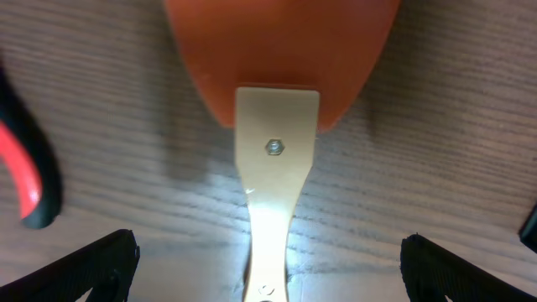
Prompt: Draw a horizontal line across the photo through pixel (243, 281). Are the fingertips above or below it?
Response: The fingertips appear above pixel (243, 281) in the photo.

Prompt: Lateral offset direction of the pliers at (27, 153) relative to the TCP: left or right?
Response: I'm going with left.

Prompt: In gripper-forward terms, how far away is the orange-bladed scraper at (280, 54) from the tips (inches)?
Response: About 1.8 inches.

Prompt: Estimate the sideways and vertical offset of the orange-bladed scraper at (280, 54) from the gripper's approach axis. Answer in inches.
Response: It's 0.2 inches right and 2.3 inches up.

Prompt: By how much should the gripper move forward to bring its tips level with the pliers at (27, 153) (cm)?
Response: 3.6 centimeters from the fingertips.

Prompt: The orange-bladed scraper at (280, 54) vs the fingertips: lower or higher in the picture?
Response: In the picture, the orange-bladed scraper at (280, 54) appears higher than the fingertips.

